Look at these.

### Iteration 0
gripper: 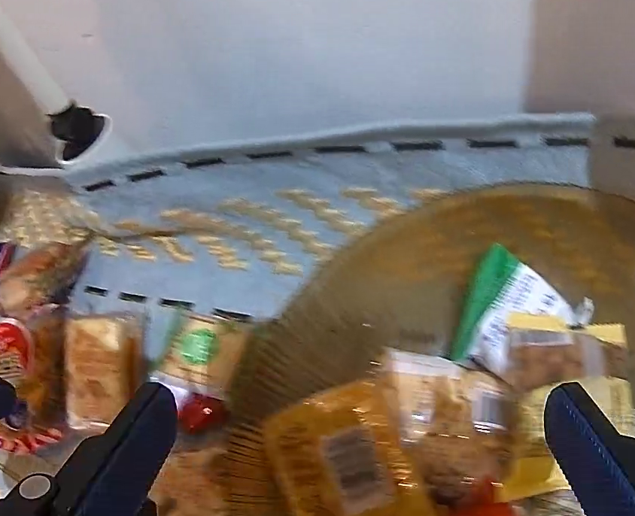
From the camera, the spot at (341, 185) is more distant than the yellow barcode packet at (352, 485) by 9.7 centimeters.
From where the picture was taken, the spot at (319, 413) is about 18.4 centimeters away.
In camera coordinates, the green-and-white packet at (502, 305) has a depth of 22.2 centimeters.

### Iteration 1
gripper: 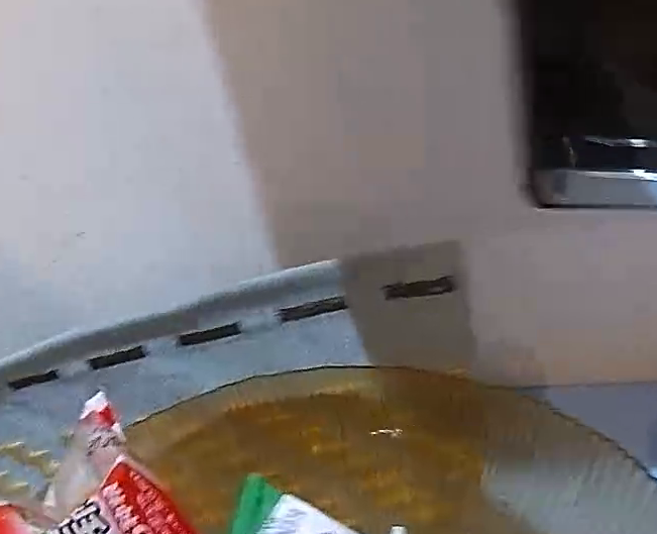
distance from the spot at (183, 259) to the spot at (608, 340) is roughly 19.5 centimeters
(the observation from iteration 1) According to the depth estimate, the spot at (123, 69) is 22.5 centimeters from the camera.
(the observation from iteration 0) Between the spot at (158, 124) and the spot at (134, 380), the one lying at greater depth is the spot at (158, 124).
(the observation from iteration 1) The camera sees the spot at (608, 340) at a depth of 26.9 centimeters.
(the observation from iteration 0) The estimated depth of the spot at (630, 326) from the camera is 22.3 centimeters.
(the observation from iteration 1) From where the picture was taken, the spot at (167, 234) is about 26.5 centimeters away.
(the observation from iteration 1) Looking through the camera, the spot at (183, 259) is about 27.1 centimeters away.
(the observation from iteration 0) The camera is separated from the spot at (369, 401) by 17.8 centimeters.
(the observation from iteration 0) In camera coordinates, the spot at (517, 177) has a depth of 23.0 centimeters.
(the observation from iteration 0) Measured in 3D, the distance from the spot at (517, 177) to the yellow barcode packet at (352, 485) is 17.5 centimeters.
